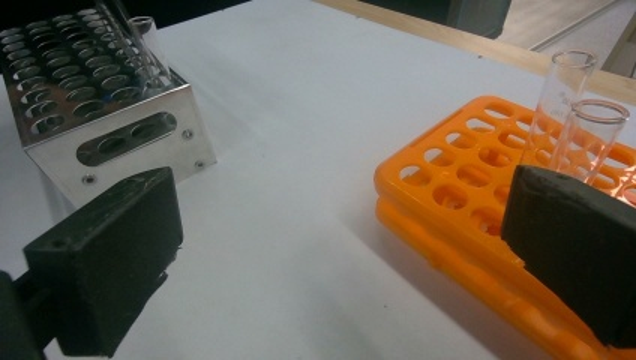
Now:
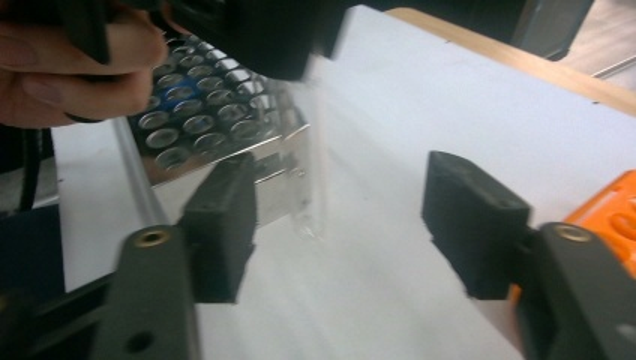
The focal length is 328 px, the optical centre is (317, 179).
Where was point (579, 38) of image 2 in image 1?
[511, 17]
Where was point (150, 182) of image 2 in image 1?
[22, 143]
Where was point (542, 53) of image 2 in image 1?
[480, 32]
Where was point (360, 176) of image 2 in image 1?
[261, 137]
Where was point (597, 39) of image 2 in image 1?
[529, 17]
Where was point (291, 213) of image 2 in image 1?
[193, 176]
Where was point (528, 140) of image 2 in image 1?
[418, 92]
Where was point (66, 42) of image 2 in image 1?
out of view
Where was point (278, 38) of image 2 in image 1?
moved
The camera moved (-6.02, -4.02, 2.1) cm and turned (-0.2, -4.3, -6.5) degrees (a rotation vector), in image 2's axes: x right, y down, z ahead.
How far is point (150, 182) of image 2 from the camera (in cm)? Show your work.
In image 1: (22, 143)
Lens distortion: small
Corrected for the turn = (22, 143) rotated by (0.2, 4.3, 6.5) degrees = (69, 114)
Parallax in x = 69 - 150 = -81 px
Pixels from centre = 69 - 317 = -248 px
Depth = (focal length * move right - pixels from centre * move ahead) / parallax = (328 * (-6.02) - (-248) * 2.1) / (-81) = (-1974.56 - (-520.8)) / (-81) = -1453.76 / (-81) = 17.9 cm
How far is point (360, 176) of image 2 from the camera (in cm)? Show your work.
In image 1: (261, 137)
Lens distortion: small
Corrected for the turn = (261, 137) rotated by (0.2, 4.3, 6.5) degrees = (291, 132)
Parallax in x = 291 - 360 = -69 px
Pixels from centre = 291 - 317 = -26 px
Depth = (focal length * move right - pixels from centre * move ahead) / parallax = (328 * (-6.02) - (-26) * 2.1) / (-69) = (-1974.56 - (-54.6)) / (-69) = -1919.96 / (-69) = 27.8 cm
